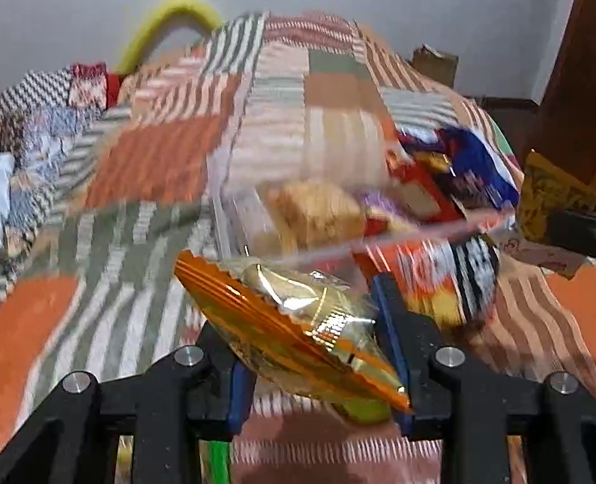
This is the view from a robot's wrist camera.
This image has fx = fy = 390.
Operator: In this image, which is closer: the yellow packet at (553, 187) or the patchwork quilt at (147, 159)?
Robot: the yellow packet
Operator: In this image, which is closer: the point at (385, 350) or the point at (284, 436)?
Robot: the point at (385, 350)
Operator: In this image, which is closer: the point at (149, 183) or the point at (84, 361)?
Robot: the point at (84, 361)
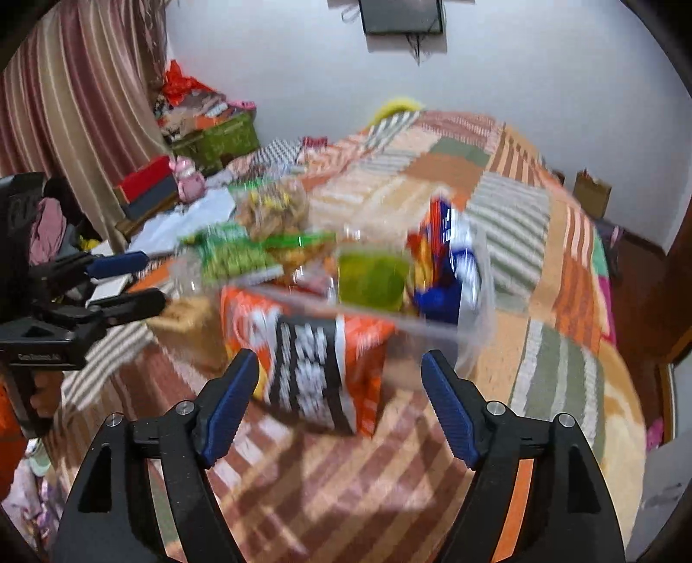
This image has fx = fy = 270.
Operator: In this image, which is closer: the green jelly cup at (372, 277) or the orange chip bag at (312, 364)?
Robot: the orange chip bag
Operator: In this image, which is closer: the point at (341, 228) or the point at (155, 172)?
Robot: the point at (341, 228)
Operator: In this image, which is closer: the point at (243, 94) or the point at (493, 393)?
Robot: the point at (493, 393)
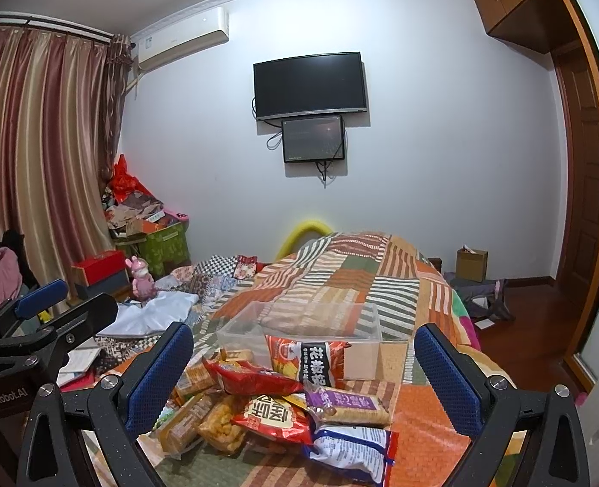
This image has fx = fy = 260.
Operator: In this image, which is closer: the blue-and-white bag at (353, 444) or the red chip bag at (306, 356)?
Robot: the blue-and-white bag
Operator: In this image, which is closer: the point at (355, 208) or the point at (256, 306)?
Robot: the point at (256, 306)
